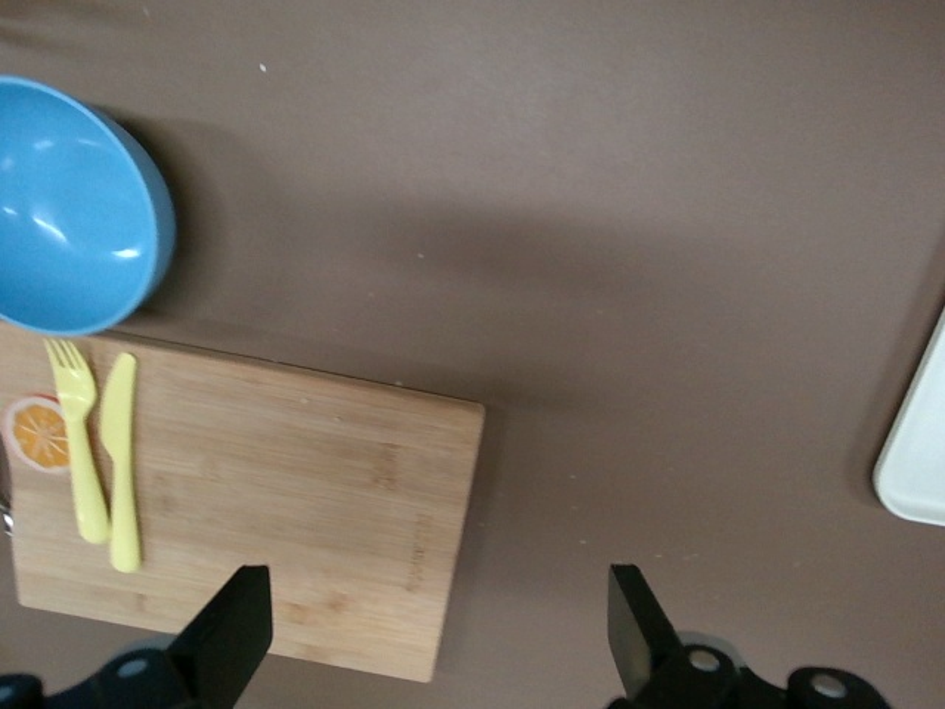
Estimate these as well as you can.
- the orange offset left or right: 29.1 centimeters to the left
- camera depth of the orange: 38.6 centimeters
